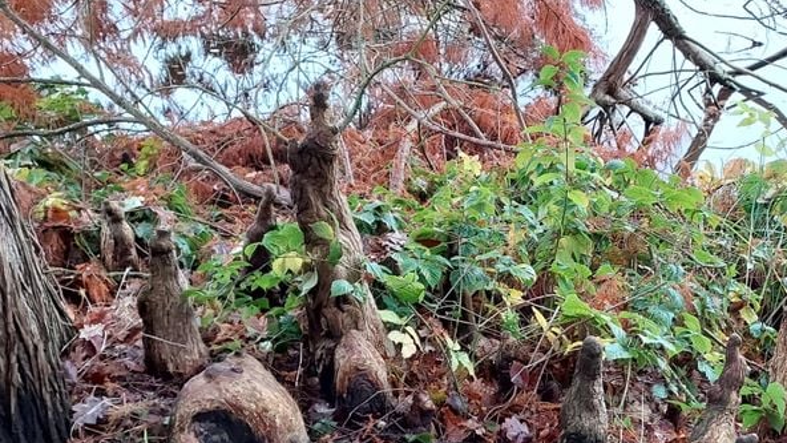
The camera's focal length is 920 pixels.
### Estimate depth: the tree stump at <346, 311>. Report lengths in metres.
2.15 metres

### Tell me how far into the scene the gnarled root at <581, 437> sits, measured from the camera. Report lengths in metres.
1.89 metres

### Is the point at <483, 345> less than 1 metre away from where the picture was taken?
no

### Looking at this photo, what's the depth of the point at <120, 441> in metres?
1.99 metres

